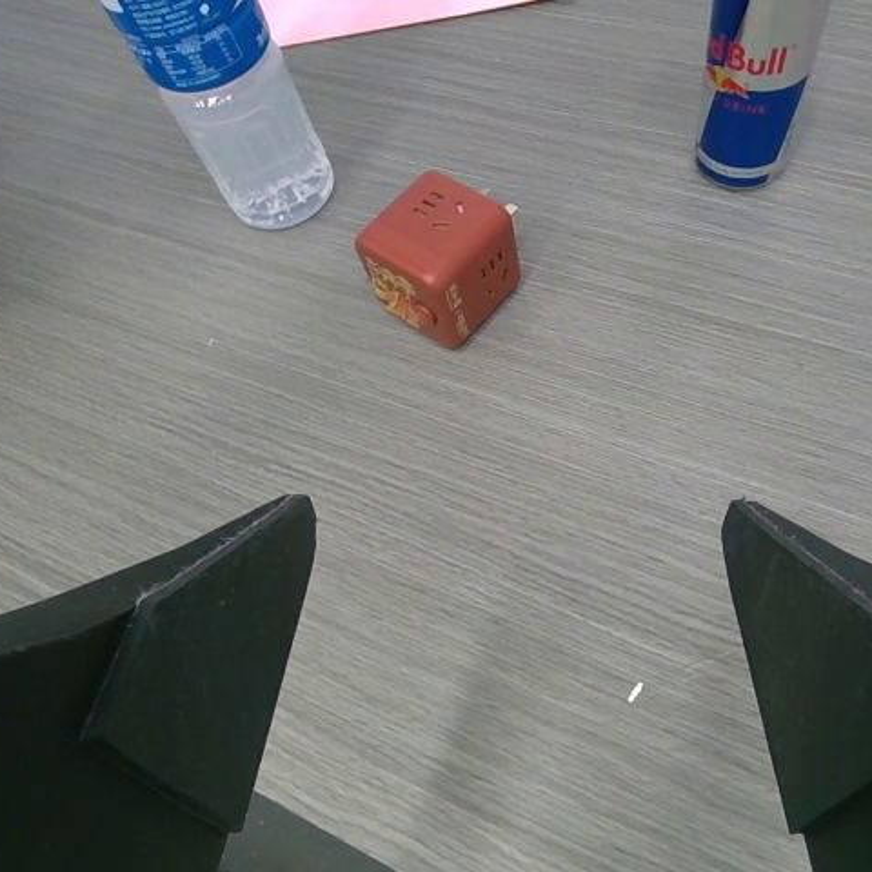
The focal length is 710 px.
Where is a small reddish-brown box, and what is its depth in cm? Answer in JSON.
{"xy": [438, 253], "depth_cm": 32.4}
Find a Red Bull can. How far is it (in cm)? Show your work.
Location: (765, 40)
Opposite edges: (706, 85), (802, 97)
Apparent span = √((802 - 706)² + (97 - 85)²) = 97 px
Actual span ≈ 4.7 cm
Depth = focal length · actual span / apparent span = 710 · 4.7 / 97 = 34.4 cm
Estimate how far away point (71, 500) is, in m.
0.35
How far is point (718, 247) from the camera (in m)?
0.38
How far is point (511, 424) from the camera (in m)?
0.34
